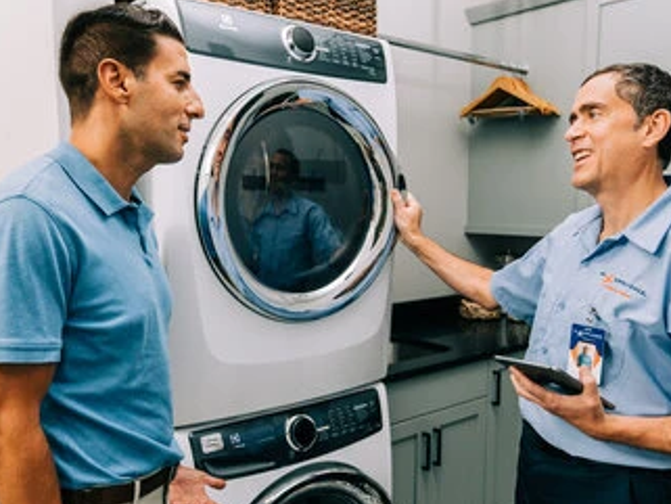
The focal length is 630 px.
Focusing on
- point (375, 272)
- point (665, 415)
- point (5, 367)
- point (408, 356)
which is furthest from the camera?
point (408, 356)

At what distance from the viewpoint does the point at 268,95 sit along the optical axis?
1.47 metres

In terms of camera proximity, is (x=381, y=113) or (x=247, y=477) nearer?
(x=247, y=477)

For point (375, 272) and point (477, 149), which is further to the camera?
point (477, 149)

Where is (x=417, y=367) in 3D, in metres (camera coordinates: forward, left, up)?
(2.12, -0.28, -0.40)

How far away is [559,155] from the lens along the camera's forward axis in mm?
2856

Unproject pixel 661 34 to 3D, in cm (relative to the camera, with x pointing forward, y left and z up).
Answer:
(254, -129, 86)

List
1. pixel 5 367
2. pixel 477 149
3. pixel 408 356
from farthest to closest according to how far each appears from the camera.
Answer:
1. pixel 477 149
2. pixel 408 356
3. pixel 5 367

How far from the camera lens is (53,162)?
3.40 ft

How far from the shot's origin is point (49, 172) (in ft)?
3.33

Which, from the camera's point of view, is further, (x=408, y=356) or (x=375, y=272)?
(x=408, y=356)

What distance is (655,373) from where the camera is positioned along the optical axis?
1.30 metres

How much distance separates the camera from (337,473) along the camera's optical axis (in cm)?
159

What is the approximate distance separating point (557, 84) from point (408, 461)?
1.81 metres

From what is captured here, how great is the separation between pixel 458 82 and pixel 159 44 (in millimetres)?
2379

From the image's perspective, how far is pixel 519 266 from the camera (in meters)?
1.73

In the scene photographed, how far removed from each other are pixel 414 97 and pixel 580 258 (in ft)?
5.85

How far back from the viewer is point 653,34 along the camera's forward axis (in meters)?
2.56

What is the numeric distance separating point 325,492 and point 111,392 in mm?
777

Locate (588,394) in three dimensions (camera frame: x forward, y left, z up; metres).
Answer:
(1.25, -0.51, -0.29)

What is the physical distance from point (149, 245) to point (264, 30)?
0.63m

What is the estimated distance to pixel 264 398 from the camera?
1.52 metres

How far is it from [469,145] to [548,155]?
0.49 meters
